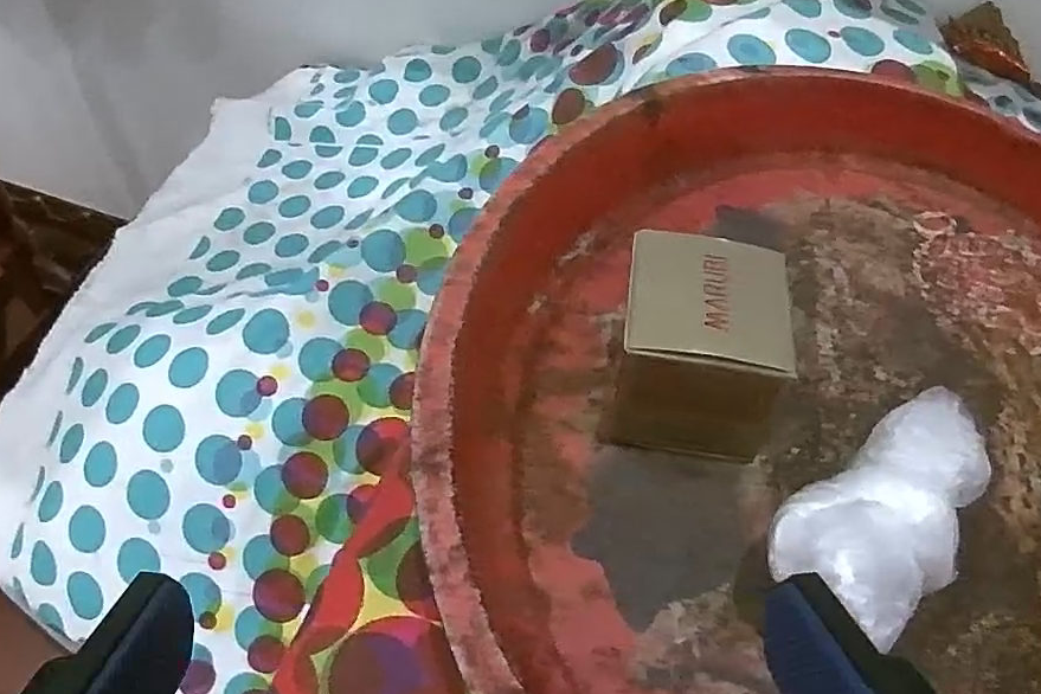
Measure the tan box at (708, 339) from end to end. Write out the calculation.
Physical size ≈ 5.9 cm
Edge pixels: (688, 453), (726, 240)
Size in the image = √((726 − 688)² + (453 − 240)²) = 216 px
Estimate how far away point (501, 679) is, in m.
0.13
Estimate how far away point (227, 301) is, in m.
0.40
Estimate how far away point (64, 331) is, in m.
0.44
